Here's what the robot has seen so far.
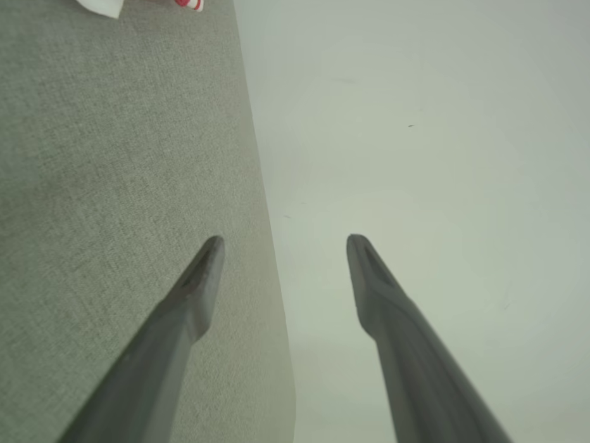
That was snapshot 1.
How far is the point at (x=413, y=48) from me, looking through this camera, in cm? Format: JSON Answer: {"answer_cm": 51.8}
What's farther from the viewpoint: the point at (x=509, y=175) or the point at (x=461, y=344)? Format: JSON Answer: {"answer": "point at (x=461, y=344)"}
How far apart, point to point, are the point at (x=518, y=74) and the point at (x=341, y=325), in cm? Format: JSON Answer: {"answer_cm": 67.0}
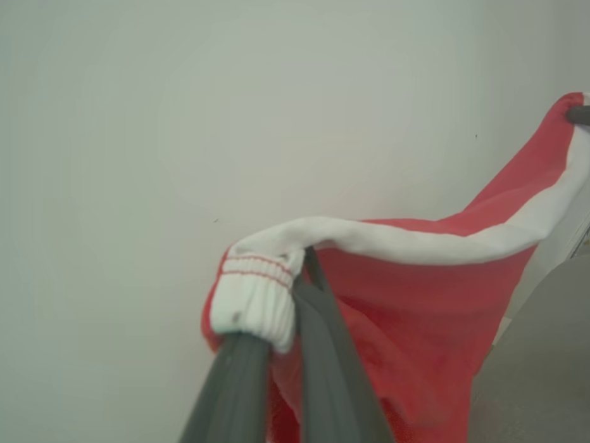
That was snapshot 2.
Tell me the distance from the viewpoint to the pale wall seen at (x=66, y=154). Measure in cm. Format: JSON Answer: {"answer_cm": 17.6}
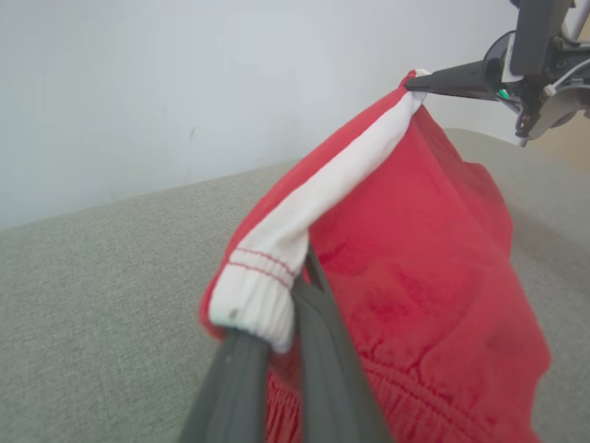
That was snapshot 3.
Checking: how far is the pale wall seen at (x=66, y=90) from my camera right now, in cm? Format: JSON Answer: {"answer_cm": 33.5}
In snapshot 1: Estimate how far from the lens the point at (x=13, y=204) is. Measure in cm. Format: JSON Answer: {"answer_cm": 10.5}
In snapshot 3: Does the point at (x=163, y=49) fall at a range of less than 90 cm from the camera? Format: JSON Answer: {"answer": true}
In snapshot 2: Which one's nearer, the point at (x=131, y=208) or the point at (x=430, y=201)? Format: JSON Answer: {"answer": "point at (x=131, y=208)"}
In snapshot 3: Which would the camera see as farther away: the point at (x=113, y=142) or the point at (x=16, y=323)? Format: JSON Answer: {"answer": "point at (x=113, y=142)"}
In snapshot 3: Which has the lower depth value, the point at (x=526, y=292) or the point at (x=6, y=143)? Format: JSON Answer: {"answer": "point at (x=526, y=292)"}
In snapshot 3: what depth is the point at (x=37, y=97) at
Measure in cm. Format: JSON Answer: {"answer_cm": 32.3}
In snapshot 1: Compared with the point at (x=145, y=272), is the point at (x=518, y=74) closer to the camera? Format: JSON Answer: {"answer": false}
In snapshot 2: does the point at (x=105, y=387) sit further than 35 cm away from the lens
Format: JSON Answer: {"answer": false}
